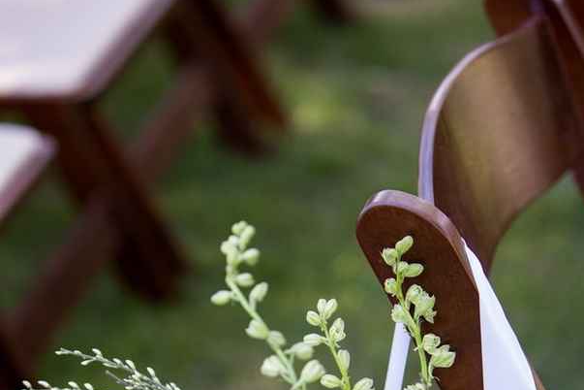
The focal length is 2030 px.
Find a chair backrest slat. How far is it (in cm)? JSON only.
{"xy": [497, 136], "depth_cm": 178.1}
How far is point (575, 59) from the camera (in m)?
1.897
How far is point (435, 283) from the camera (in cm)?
146.1
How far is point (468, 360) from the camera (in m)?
1.496
